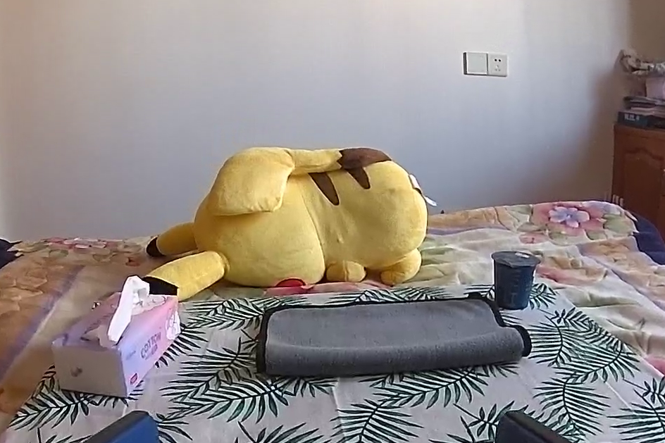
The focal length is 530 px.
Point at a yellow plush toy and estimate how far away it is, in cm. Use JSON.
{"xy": [318, 228], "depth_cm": 81.4}
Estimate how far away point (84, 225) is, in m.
1.763
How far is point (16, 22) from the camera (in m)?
1.458
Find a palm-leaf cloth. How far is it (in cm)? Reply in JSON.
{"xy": [325, 440], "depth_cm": 41.7}
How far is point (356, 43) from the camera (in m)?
1.631
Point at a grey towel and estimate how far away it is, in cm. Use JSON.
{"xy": [388, 335], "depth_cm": 57.3}
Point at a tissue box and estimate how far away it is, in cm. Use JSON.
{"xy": [120, 352], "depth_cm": 46.3}
